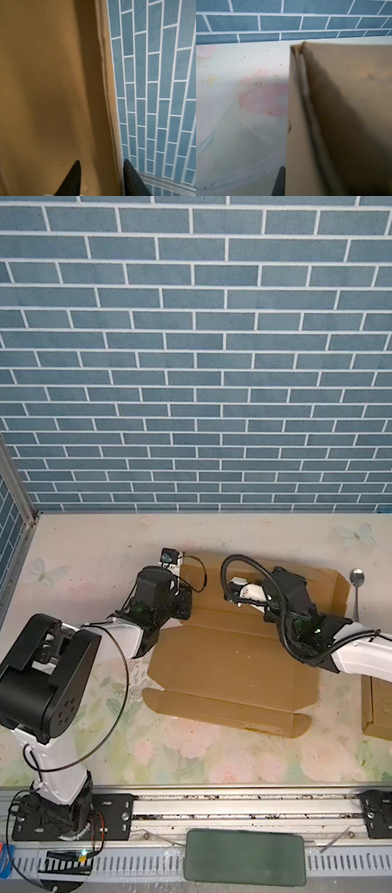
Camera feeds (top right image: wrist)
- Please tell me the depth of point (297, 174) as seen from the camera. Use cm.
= 14.3
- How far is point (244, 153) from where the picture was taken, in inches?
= 6.0
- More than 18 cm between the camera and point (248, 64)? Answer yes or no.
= Yes.
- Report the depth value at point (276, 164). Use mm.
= 151
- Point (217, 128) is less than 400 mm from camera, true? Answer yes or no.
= Yes.
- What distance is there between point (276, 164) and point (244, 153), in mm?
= 50
